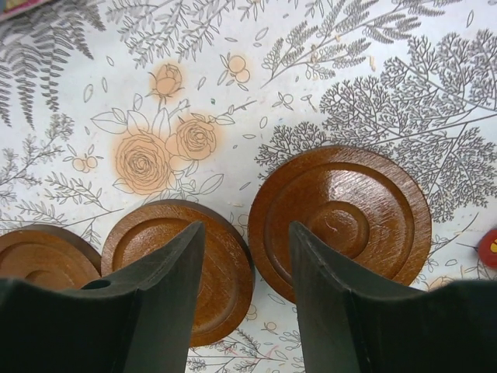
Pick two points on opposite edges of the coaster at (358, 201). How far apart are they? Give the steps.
Real size ≈ 10.6 cm
Opposite edges: (249, 233), (428, 206)
Size in pixels = √((428 − 249)² + (233 − 206)²) = 181 px
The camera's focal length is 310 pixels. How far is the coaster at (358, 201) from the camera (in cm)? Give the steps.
Depth = focal length × real size ÷ size in pixels = 310 × 10.6 ÷ 181 = 18.2 cm
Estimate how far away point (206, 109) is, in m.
0.19
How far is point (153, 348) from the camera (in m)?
0.07
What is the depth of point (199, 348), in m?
0.24
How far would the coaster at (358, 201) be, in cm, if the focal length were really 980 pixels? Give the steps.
Depth = focal length × real size ÷ size in pixels = 980 × 10.6 ÷ 181 = 57.4 cm
